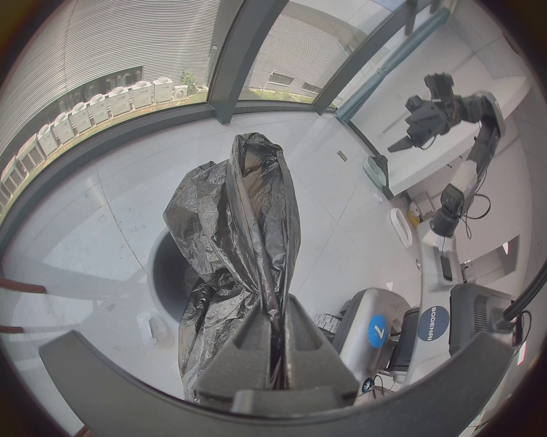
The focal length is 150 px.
**How much farther from the viewer is the spot at pixel (334, 234) than the spot at pixel (382, 299)?
A) 37.4 cm B) 81.8 cm**
A

**How much farther from the viewer is the spot at pixel (349, 182) than the spot at pixel (162, 172)?
A) 124.8 cm B) 67.0 cm**
B

**How much farther from the viewer is the spot at pixel (366, 121) than the spot at pixel (156, 110)?
A) 303.0 cm B) 154.2 cm**
B

